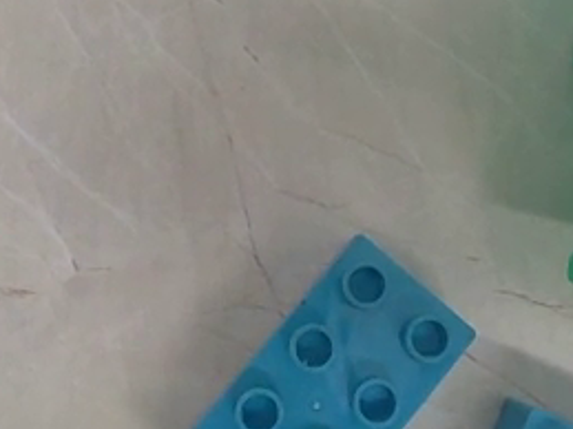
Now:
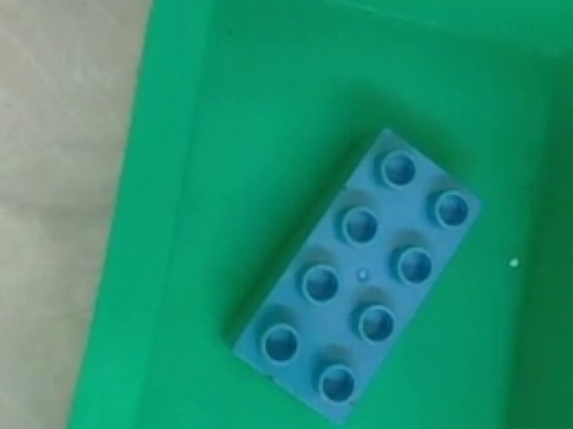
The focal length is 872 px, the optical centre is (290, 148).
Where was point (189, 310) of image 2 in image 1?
out of view
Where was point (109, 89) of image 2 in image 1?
out of view
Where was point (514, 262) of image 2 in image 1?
out of view
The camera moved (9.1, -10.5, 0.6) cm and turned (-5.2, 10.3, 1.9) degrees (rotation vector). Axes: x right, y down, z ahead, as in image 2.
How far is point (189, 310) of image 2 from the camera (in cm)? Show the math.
Match in image 1: out of view, so can't triangulate
Depth ≈ 21.2 cm
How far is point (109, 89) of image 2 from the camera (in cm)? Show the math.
Match in image 1: out of view, so can't triangulate
Depth ≈ 21.6 cm
